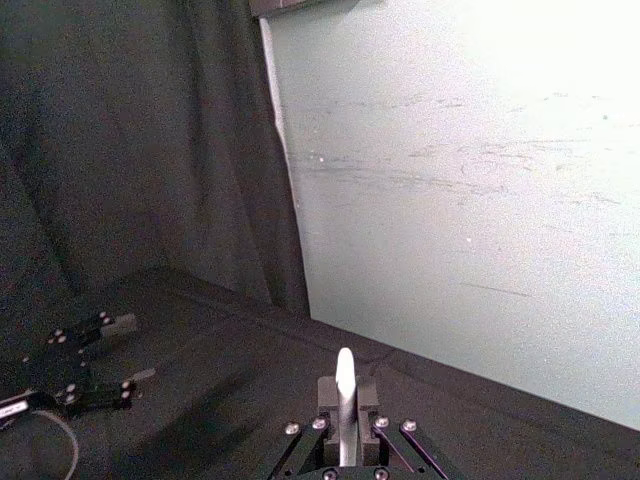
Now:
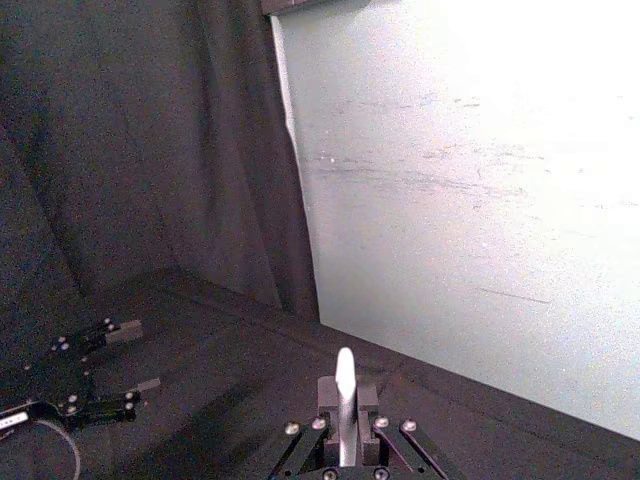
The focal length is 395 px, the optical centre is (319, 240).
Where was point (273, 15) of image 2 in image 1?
[262, 17]
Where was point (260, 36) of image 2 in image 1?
[250, 37]
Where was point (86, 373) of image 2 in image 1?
[83, 364]
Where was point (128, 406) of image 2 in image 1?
[124, 395]
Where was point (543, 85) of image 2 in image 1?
[522, 87]
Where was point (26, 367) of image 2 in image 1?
[24, 359]
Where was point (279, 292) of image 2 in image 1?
[270, 289]
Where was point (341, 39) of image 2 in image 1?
[329, 41]
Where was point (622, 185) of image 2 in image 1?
[596, 182]
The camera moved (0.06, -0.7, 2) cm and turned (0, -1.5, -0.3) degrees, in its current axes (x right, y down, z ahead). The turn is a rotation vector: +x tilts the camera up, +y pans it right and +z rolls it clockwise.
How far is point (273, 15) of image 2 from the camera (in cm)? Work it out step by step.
In image 1: (262, 17)
Lens distortion: small
With the camera's turn undone = (262, 17) rotated by (0, 1.5, 0.3) degrees = (274, 17)
Disparity in y = 17 - 15 = 2 px, too small to triangulate
Estimated depth ~ 79.6 cm
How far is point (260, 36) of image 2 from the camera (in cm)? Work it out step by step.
In image 1: (250, 37)
Lens distortion: small
With the camera's turn undone = (250, 37) rotated by (0, 1.5, 0.3) degrees = (262, 38)
Disparity in x = 262 - 260 = 2 px, too small to triangulate
Estimated depth ~ 79.5 cm
